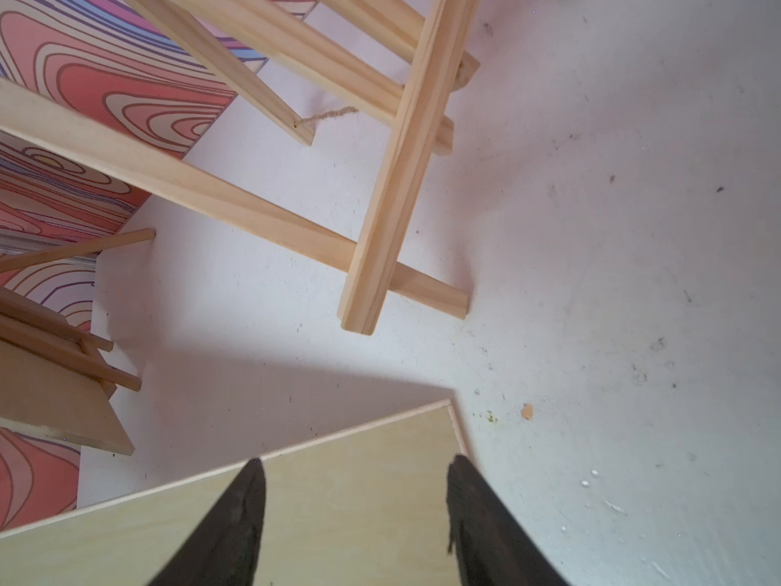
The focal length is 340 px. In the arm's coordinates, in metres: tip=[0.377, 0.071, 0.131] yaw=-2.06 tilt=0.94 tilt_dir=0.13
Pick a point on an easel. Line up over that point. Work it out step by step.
Easel: pixel (428, 41)
Going straight down, the gripper lands at: (497, 427)
Gap right in the picture ≈ 0.019 m, ignoring height (the point only appears left of the landing spot because of the viewpoint)
Gap up in the picture ≈ 0.141 m
Picture right, in the arm's axes = (cos(yaw), sin(yaw)) = (cos(-2.06), sin(-2.06)) = (-0.470, -0.883)
Picture up, in the arm's axes = (-sin(yaw), cos(yaw)) = (0.883, -0.470)
Move = gap right × picture right + gap up × picture up = 0.019 × (-0.470, -0.883) + 0.141 × (0.883, -0.470) = (0.116, -0.083) m
Goal = tip + move = (0.377, 0.071) + (0.116, -0.083) = (0.493, -0.012) m
Distance to move = √(0.116² + (-0.083)²) = 0.143 m
Lined up already (within 0.02 m)? 0.143 ≥ 0.02, so no
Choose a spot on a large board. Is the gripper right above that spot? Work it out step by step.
Large board: pixel (391, 511)
Going straight down, the gripper lands at: (497, 427)
Gap right in the picture ≈ -0.068 m
Gap up in the picture ≈ -0.051 m
Picture right, in the arm's axes = (cos(yaw), sin(yaw)) = (cos(-2.06), sin(-2.06)) = (-0.470, -0.883)
Picture up, in the arm's axes = (-sin(yaw), cos(yaw)) = (0.883, -0.470)
Move = gap right × picture right + gap up × picture up = -0.068 × (-0.470, -0.883) + (-0.051) × (0.883, -0.470) = (-0.013, 0.084) m
Goal = tip + move = (0.377, 0.071) + (-0.013, 0.084) = (0.364, 0.155) m
Distance to move = √((-0.013)² + 0.084²) = 0.085 m
Lined up (within 0.02 m)? 0.085 ≥ 0.02, so no
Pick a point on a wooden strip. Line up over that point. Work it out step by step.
Wooden strip: pixel (431, 85)
Going straight down, the gripper lands at: (497, 427)
Gap right in the picture ≈ 0.017 m, ignoring height (the point only appears left of the landing spot because of the viewpoint)
Gap up in the picture ≈ 0.128 m
Picture right, in the arm's axes = (cos(yaw), sin(yaw)) = (cos(-2.06), sin(-2.06)) = (-0.470, -0.883)
Picture up, in the arm's axes = (-sin(yaw), cos(yaw)) = (0.883, -0.470)
Move = gap right × picture right + gap up × picture up = 0.017 × (-0.470, -0.883) + 0.128 × (0.883, -0.470) = (0.105, -0.075) m
Goal = tip + move = (0.377, 0.071) + (0.105, -0.075) = (0.482, -0.004) m
Distance to move = √(0.105² + (-0.075)²) = 0.129 m
Lined up already (within 0.02 m)? 0.129 ≥ 0.02, so no
